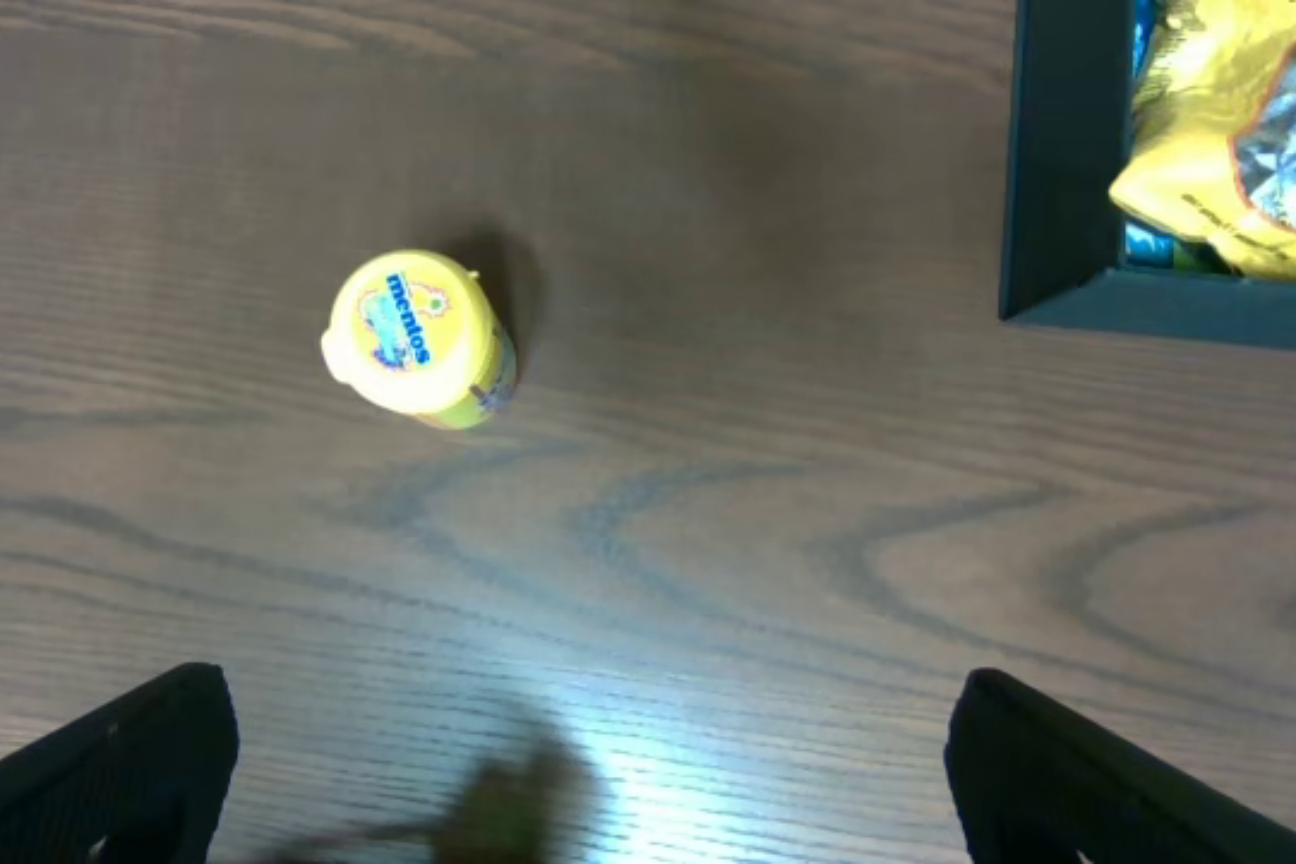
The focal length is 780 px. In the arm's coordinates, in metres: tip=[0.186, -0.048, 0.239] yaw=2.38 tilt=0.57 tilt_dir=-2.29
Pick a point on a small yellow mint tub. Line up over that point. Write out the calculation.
Small yellow mint tub: at (416, 339)
Going straight down, the gripper lands at: (594, 573)
Gap right in the image ≈ -0.060 m
Gap up in the image ≈ 0.083 m
Image right, in the arm's axes = (cos(yaw), sin(yaw)) = (cos(2.38), sin(2.38)) = (-0.724, 0.690)
Image up, in the arm's axes = (-sin(yaw), cos(yaw)) = (-0.690, -0.724)
Move = gap right * image right + gap up * image up = -0.060 * (-0.724, 0.690) + 0.083 * (-0.690, -0.724) = (-0.014, -0.101) m
Target = tip + move = (0.186, -0.048) + (-0.014, -0.101) = (0.172, -0.149) m
Length of the move = sqrt((-0.014)^2 + (-0.101)^2) = 0.102 m
Lined up already (within 0.02 m)? 0.102 >= 0.02, so no
